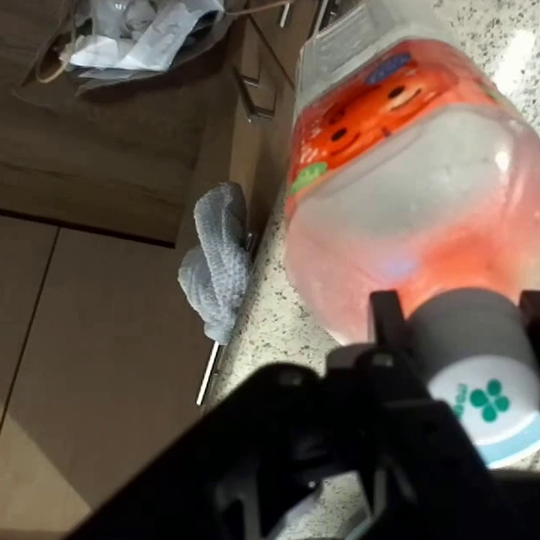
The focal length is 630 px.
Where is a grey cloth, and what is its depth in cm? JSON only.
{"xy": [216, 261], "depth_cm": 58.0}
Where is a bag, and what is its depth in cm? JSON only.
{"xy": [150, 17], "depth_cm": 75.7}
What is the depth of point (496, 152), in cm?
17.2
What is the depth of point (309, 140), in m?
0.206
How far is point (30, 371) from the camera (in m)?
0.861
